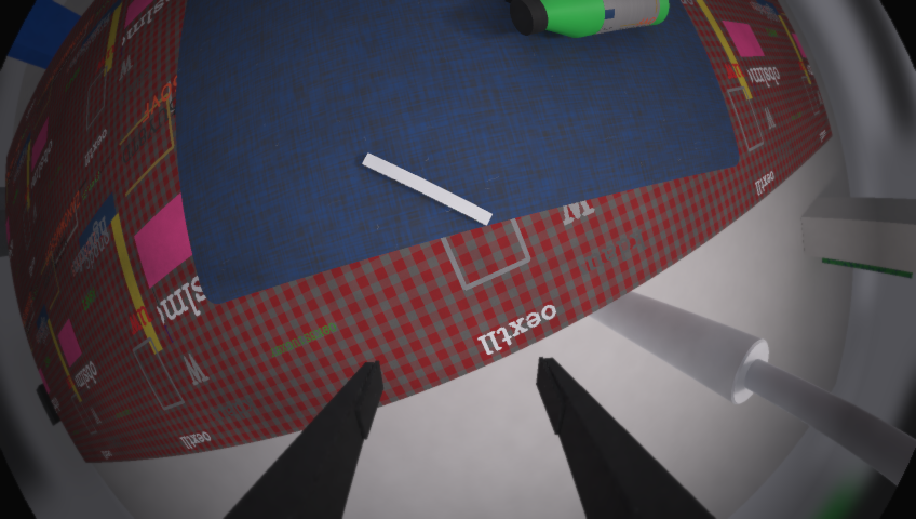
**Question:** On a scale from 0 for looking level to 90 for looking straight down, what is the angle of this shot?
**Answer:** ~82 deg

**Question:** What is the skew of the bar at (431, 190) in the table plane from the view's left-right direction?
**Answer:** ~27 deg

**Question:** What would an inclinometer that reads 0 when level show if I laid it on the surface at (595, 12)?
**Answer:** ~46 deg

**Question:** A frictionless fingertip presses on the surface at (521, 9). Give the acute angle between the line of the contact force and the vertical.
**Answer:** ~89 deg

